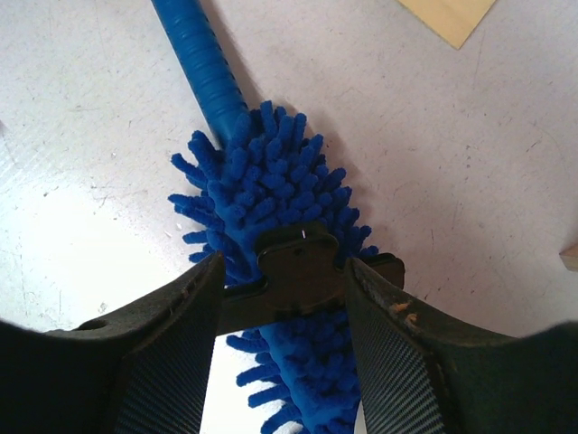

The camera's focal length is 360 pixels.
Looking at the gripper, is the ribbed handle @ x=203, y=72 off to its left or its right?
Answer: left
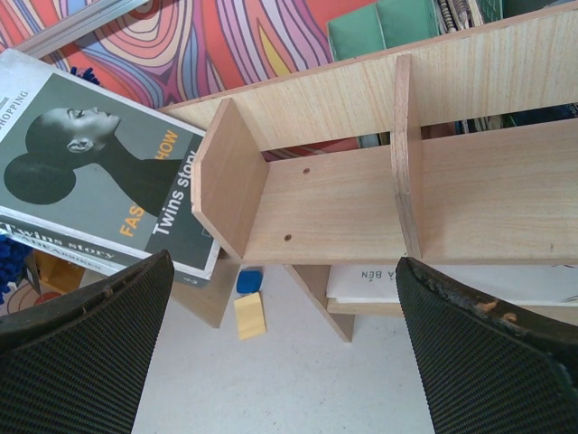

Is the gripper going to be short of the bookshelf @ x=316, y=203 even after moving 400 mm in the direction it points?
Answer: nope
